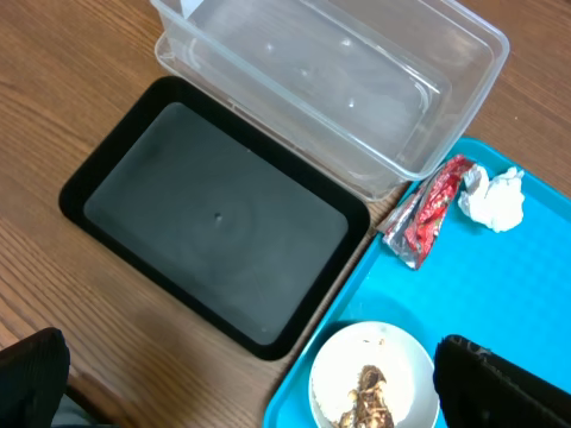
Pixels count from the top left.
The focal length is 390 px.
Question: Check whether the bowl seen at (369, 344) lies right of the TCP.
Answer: Yes.

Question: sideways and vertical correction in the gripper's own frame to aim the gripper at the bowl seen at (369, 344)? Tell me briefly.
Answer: The gripper should go 4.6in right and 8.4in down.

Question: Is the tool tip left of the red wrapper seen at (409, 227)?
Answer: Yes.

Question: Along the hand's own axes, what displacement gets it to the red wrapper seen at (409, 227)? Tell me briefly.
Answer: Move the gripper 6.4in right, 4.6in down and 11.2in forward.

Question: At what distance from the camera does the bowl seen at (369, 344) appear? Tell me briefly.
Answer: Maybe 15.1in.

